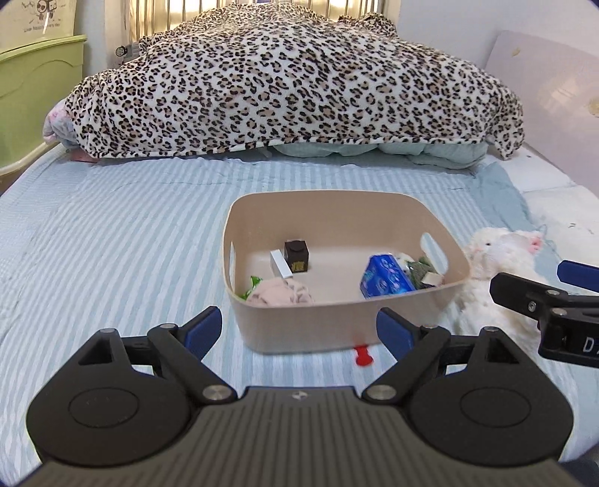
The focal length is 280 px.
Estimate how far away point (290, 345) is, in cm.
30.4
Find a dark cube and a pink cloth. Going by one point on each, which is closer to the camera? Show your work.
Dark cube: pixel (297, 256), depth ≈ 41.2 cm
Pink cloth: pixel (281, 293), depth ≈ 32.0 cm
Comparison: 32.0 < 41.2
Closer to the camera: pink cloth
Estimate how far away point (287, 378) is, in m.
0.300
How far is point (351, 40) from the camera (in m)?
0.595
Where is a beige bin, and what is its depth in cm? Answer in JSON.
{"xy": [337, 326], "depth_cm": 27.9}
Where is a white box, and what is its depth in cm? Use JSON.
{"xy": [280, 263], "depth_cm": 40.6}
